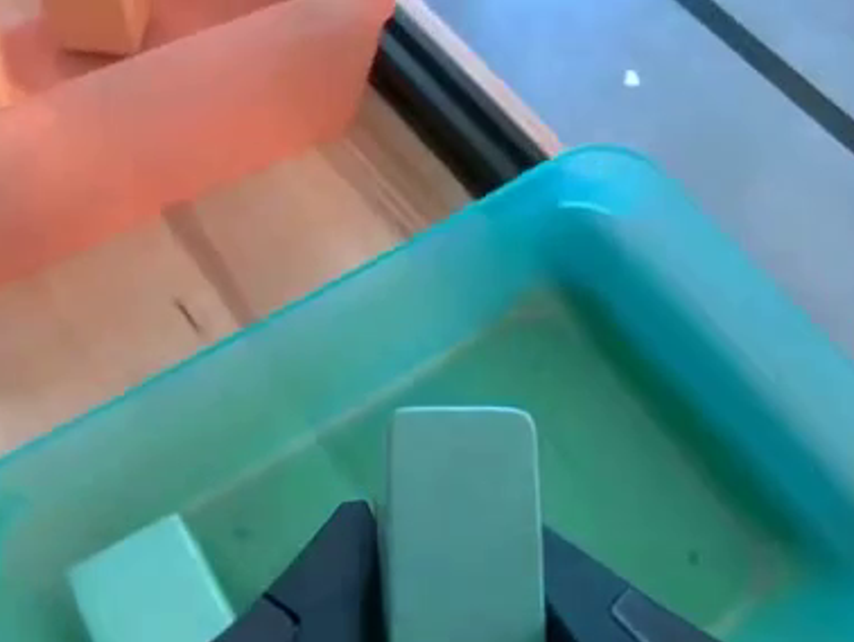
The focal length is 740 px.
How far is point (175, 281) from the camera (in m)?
0.235
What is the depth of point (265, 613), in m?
0.071
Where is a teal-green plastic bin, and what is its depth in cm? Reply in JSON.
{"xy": [751, 482], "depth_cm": 20.9}
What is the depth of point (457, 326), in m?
0.226
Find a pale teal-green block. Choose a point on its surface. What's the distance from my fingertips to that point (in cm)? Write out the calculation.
Where the fingertips would meet: at (425, 533), depth ≈ 10.9 cm
Pale teal-green block: at (464, 502), depth ≈ 7.6 cm
Ahead = object depth - fingertip depth = 7.6 - 10.9 = -3.3 cm
Right of the fingertips ≈ 0.1 cm
Down from the fingertips ≈ -0.9 cm
Total distance = sqrt(ahead^2 + right^2 + down^2) = sqrt((-3.3)^2 + 0.1^2 + (-0.9)^2) = 3.4 cm
